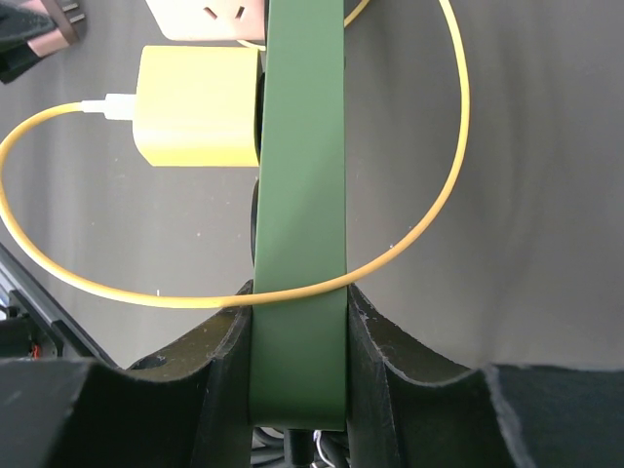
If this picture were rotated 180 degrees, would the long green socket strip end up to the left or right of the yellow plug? left
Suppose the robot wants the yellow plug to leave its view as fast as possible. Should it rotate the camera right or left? right
